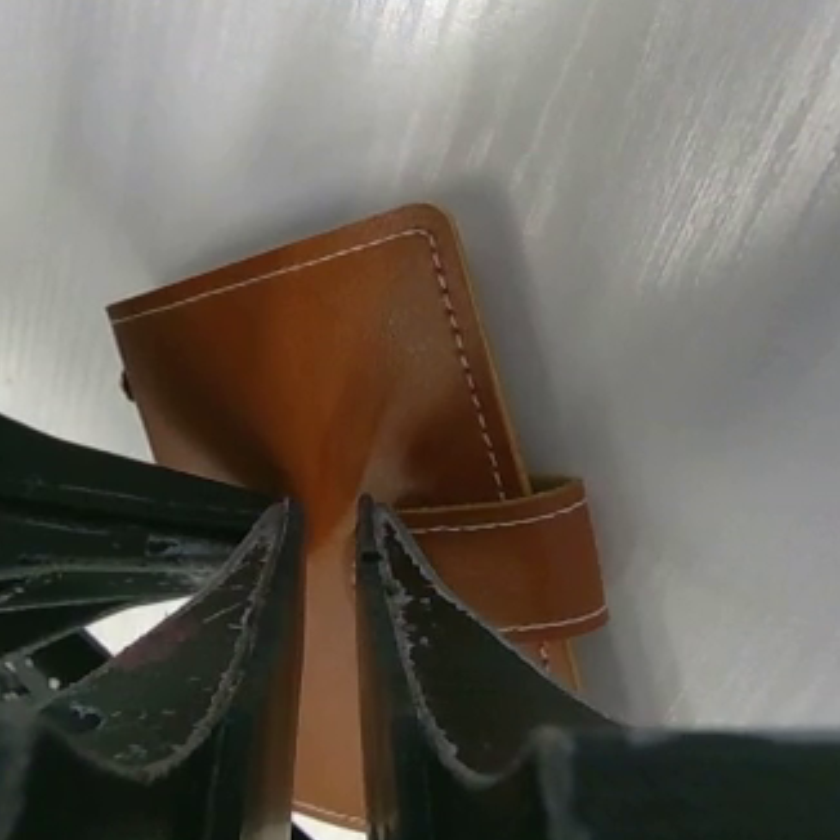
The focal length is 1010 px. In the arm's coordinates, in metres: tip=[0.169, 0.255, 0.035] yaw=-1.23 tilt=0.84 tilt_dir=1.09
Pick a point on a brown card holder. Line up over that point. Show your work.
Brown card holder: at (318, 372)
Where the gripper would land: (426, 472)
Gap right in the picture ≈ -0.010 m
Gap up in the picture ≈ 0.019 m
Picture right, in the arm's axes = (cos(yaw), sin(yaw)) = (cos(-1.23), sin(-1.23)) = (0.334, -0.942)
Picture up, in the arm's axes = (-sin(yaw), cos(yaw)) = (0.942, 0.334)
Move = gap right × picture right + gap up × picture up = -0.010 × (0.334, -0.942) + 0.019 × (0.942, 0.334) = (0.015, 0.016) m
Target = tip + move = (0.169, 0.255) + (0.015, 0.016) = (0.184, 0.271) m
Length of the move = √(0.015² + 0.016²) = 0.022 m
Lined up before the move (within 0.02 m)? 0.022 ≥ 0.02, so no
